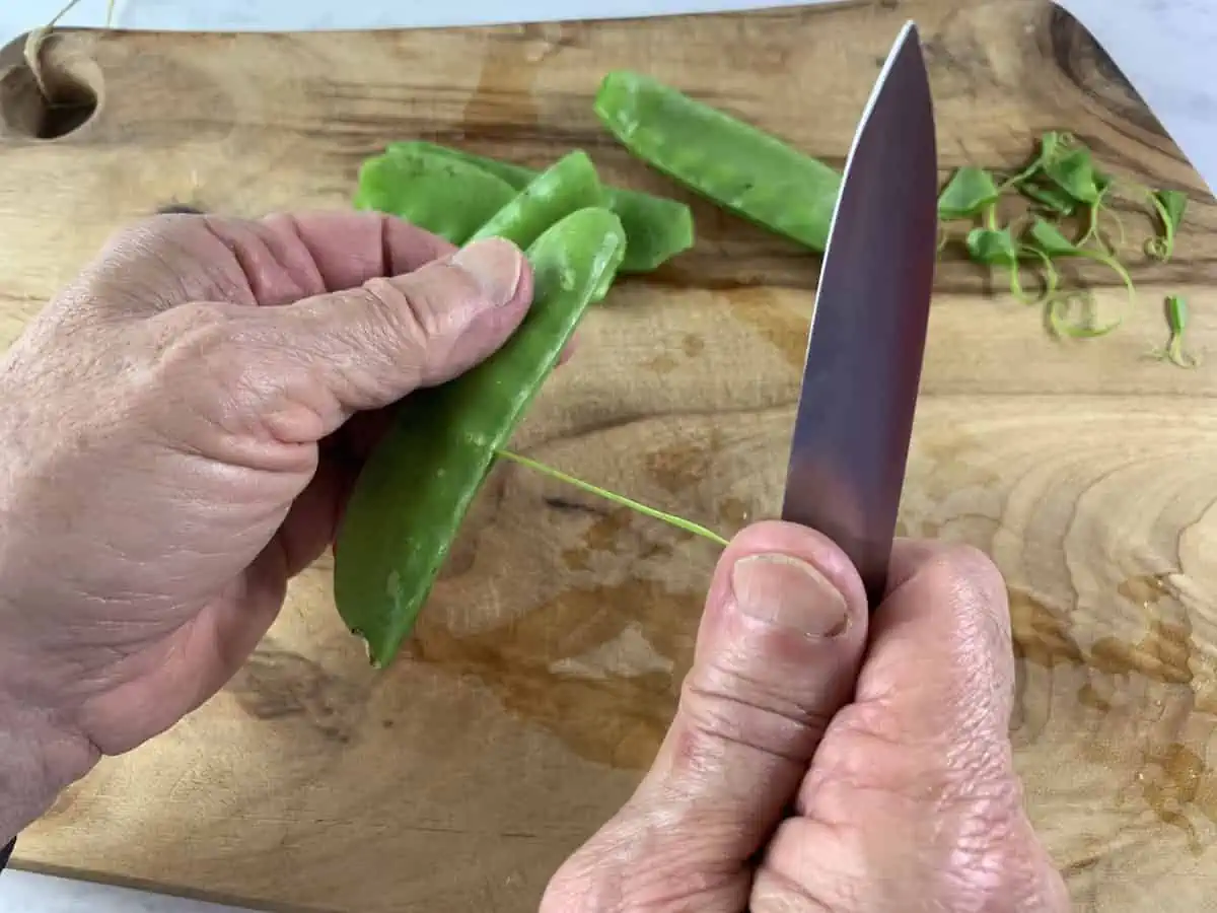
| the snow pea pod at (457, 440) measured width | 0.018 metres |
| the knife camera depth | 0.244 metres |
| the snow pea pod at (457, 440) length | 0.082 metres |
